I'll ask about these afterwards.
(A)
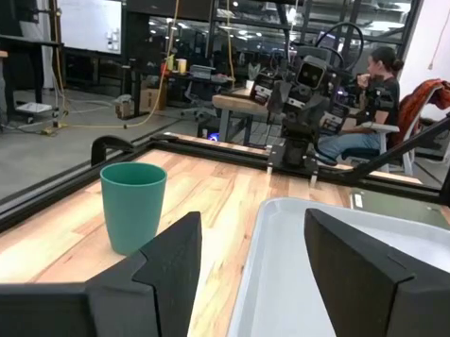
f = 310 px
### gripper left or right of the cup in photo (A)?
Right.

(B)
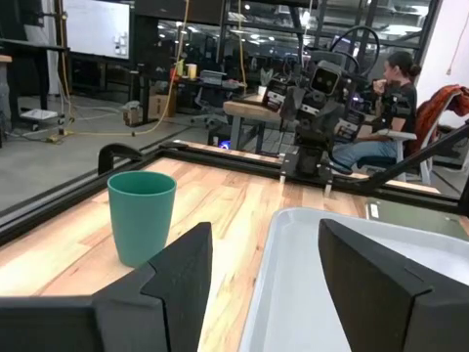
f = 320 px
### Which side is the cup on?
Left.

